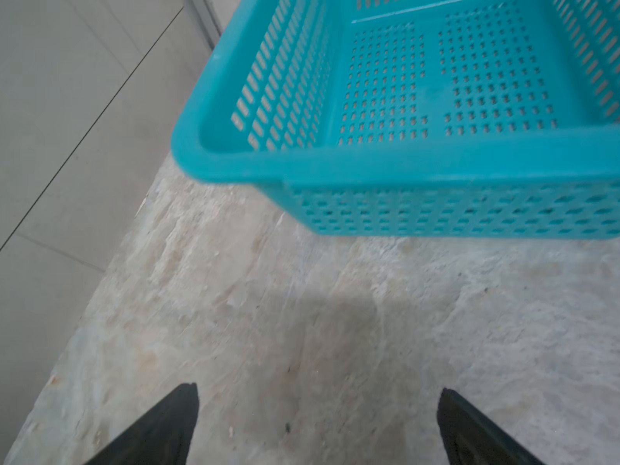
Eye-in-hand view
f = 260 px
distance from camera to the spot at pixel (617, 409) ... 10.7 cm.
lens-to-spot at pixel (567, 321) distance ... 12.7 cm.
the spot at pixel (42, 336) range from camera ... 24.6 cm.
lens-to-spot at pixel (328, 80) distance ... 26.3 cm.
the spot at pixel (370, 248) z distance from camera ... 17.6 cm.
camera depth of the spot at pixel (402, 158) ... 7.9 cm.
